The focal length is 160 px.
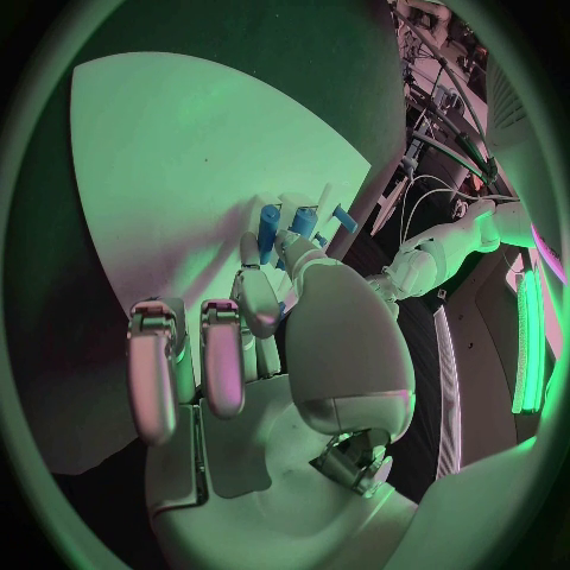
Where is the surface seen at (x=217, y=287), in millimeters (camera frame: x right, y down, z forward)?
(-64, 3, 155)

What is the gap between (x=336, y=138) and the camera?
0.463 feet

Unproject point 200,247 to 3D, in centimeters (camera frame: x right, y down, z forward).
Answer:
(-6.0, -2.2, 10.8)

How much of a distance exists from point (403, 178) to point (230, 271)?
168.4 cm

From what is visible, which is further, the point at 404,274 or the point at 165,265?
the point at 404,274

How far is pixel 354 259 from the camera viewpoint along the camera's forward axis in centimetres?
177.5

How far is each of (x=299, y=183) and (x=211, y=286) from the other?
0.393 feet

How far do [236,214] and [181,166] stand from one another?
0.179 ft

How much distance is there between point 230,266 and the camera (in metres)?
0.151

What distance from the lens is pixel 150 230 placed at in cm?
7.0

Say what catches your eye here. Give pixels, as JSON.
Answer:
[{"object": "cylinder", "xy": [270, 232]}]

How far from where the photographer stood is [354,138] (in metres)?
0.165

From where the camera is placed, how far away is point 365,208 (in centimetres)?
45.4

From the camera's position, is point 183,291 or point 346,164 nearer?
point 183,291

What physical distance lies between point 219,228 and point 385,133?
13.58 inches

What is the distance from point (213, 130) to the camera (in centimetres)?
6.5

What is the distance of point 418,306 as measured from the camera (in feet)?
6.901

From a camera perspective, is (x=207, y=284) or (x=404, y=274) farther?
(x=404, y=274)
